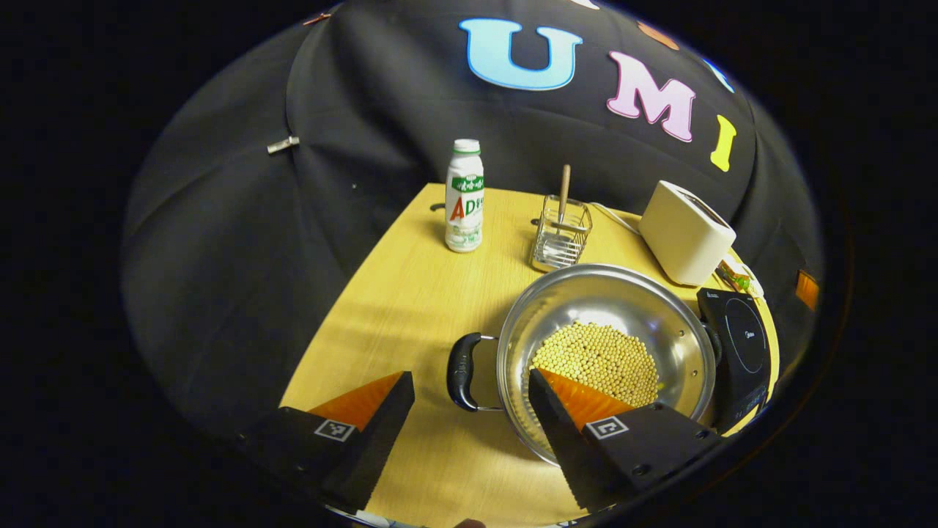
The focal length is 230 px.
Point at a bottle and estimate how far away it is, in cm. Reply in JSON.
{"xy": [464, 173], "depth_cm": 29.8}
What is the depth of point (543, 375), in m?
0.131
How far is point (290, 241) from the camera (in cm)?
50.8
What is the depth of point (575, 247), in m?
0.326
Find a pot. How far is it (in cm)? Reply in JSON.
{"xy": [601, 294], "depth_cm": 27.4}
